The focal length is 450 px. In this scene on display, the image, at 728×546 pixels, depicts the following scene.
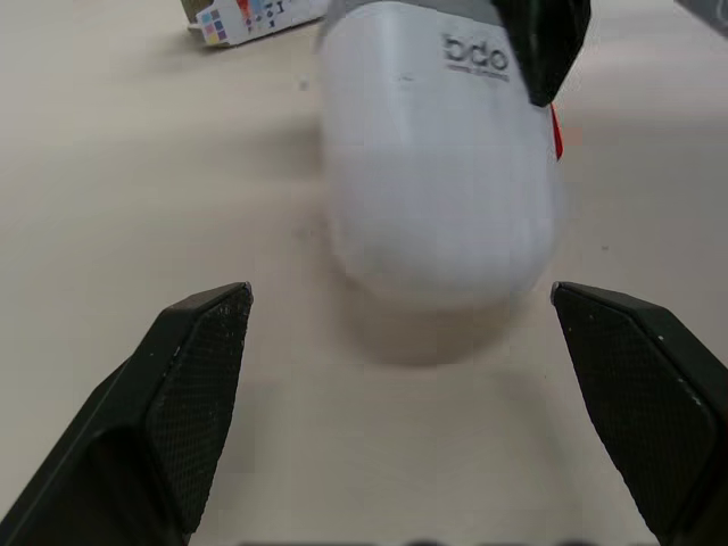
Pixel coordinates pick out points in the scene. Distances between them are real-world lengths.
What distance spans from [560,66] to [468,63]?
1.28 inches

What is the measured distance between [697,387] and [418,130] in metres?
0.068

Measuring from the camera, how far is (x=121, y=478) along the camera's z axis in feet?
0.187

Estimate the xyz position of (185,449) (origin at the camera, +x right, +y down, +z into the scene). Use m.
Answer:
(-0.027, 0.026, 0.066)

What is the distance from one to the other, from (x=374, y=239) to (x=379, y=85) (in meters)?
0.035

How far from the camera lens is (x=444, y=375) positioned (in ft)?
0.388

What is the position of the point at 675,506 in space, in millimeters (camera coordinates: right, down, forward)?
(44, 33, 63)

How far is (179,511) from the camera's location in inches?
2.51

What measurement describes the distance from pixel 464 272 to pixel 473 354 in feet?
0.104

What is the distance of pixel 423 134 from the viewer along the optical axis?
3.81 inches

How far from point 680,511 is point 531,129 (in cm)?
9.0

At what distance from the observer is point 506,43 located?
0.113 meters

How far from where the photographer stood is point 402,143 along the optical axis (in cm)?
9.5

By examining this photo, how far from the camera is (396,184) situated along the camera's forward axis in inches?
3.74

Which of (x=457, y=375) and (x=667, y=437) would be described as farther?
(x=457, y=375)

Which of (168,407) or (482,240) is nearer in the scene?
(168,407)

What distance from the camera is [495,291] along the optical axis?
10.6 cm

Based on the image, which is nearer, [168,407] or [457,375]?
[168,407]

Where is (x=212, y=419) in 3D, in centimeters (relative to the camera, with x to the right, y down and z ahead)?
(-2.6, 2.5, 7.6)

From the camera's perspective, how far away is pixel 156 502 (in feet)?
0.204

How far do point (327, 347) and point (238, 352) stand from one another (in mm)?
35
